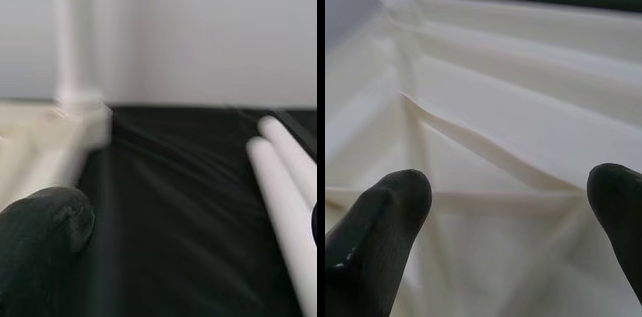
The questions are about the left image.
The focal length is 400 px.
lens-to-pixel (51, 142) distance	353 mm.
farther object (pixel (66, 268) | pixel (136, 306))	Pixel (136, 306).
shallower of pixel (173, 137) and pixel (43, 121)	Pixel (43, 121).
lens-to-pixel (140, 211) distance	292 mm.
